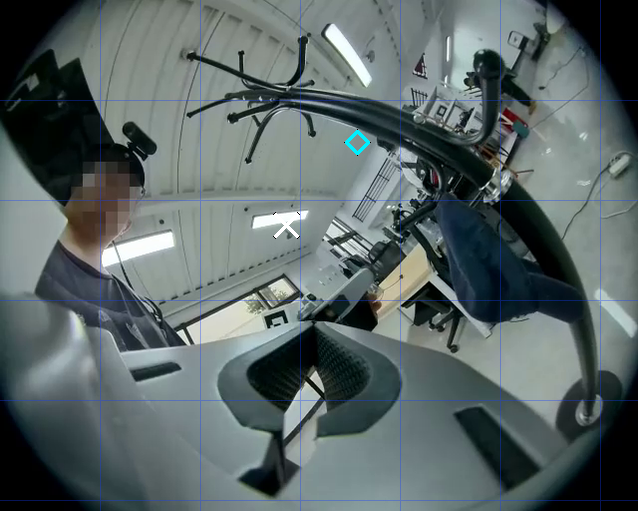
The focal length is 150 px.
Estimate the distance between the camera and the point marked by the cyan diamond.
286 centimetres
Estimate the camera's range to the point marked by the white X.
316 centimetres
